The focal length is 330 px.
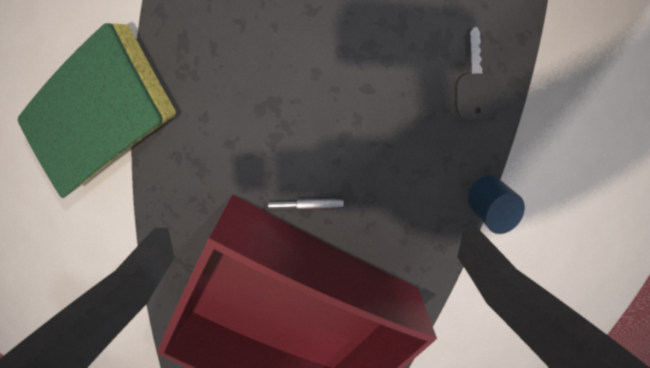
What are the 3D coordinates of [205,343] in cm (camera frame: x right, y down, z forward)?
(-9.0, 12.0, 21.9)

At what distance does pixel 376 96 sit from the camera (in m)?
0.180

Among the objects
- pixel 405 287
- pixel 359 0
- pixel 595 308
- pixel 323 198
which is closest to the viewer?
pixel 359 0

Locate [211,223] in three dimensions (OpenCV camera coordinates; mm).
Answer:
(-75, 26, 209)

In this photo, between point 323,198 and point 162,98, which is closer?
point 162,98

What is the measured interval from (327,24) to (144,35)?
10.8 centimetres

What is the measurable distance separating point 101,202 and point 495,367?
0.406 metres

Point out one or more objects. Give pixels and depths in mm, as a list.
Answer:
- plug [310,204]: 197 mm
- bin [283,316]: 238 mm
- sponge [94,108]: 152 mm
- cap [496,204]: 176 mm

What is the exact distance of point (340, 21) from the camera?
16.3cm

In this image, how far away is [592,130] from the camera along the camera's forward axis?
18.9cm

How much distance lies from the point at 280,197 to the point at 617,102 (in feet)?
0.870

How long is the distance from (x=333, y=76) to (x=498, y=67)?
101 mm

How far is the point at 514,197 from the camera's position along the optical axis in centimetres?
17.5

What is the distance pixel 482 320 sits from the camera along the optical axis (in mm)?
256

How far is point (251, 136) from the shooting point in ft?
0.615

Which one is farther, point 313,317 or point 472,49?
point 313,317

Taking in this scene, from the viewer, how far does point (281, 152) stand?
7.54 inches

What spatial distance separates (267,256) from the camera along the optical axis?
0.169 metres
